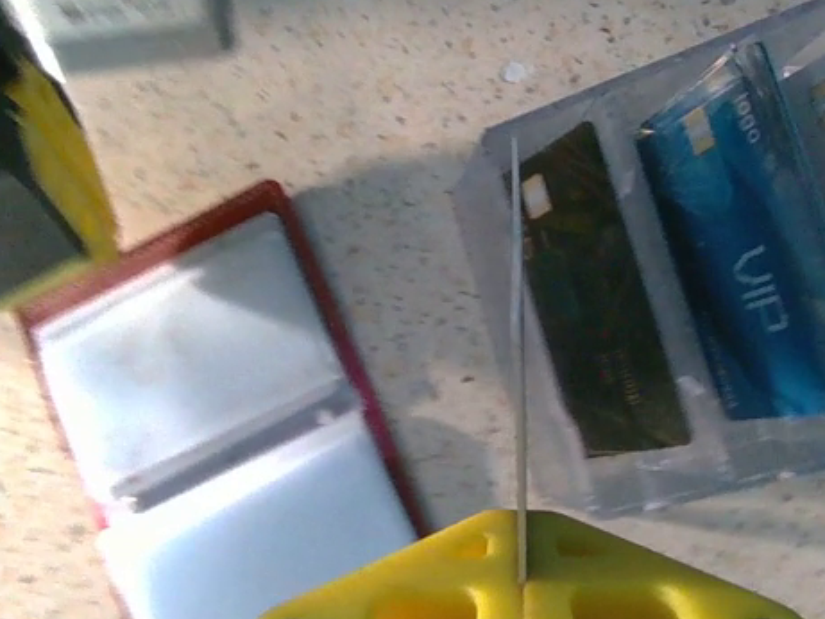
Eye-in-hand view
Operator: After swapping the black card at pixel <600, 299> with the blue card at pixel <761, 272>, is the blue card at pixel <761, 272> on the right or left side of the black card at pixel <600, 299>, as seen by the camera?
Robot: left
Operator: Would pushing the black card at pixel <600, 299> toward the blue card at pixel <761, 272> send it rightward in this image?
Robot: yes
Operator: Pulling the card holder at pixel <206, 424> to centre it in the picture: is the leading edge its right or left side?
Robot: right
